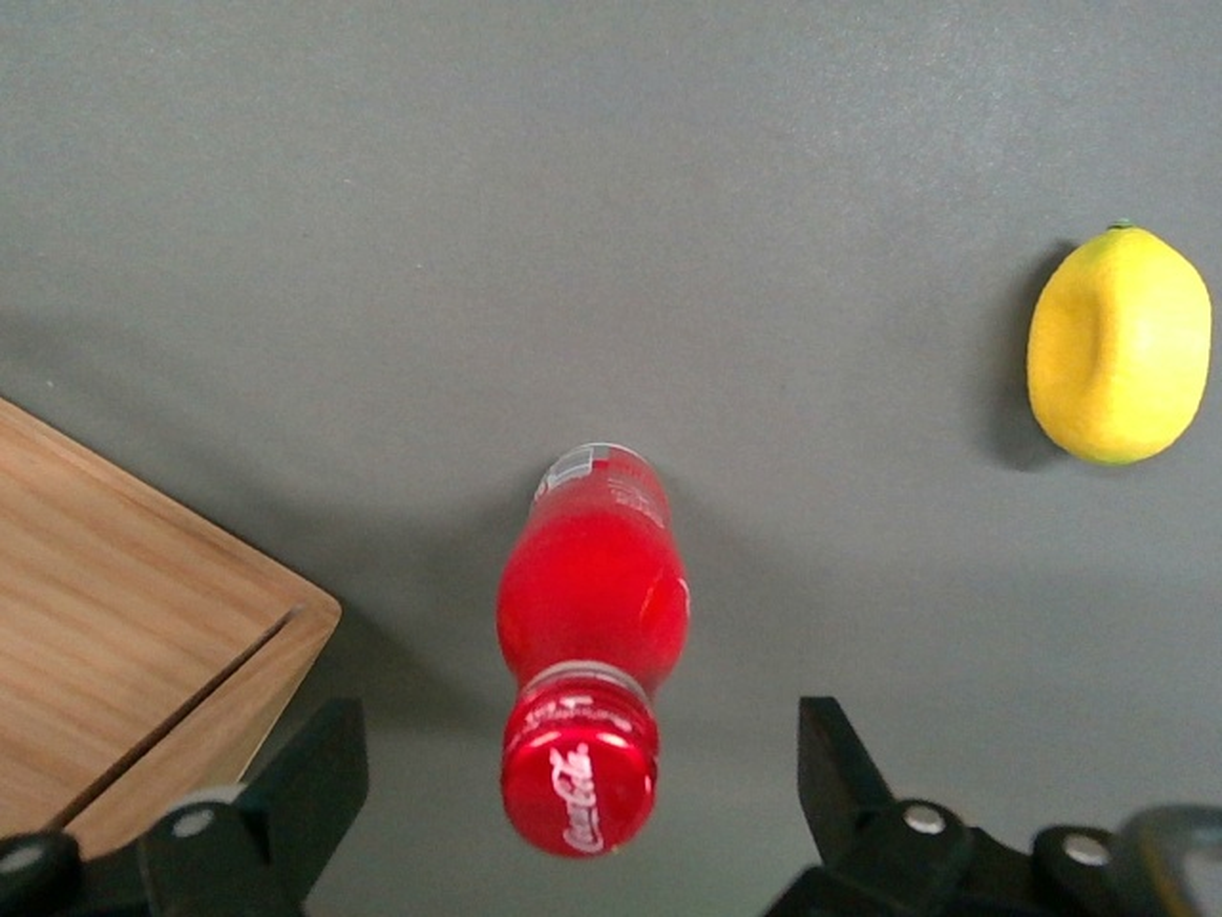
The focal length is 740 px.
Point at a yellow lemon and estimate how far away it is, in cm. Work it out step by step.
Location: (1119, 344)
Endpoints: (1118, 222), (1118, 465)
Size in pixels = 465 - 222 = 243 px
Physical size: about 8.9 cm
Depth = focal length * physical size / size in pixels = 740 * 8.9 / 243 = 27.1 cm
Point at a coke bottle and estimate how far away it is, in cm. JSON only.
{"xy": [587, 612], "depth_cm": 16.3}
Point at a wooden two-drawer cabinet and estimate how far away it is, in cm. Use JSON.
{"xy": [117, 612], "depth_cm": 21.9}
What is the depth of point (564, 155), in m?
0.28
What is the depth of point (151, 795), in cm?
17.7
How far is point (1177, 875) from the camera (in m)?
0.12
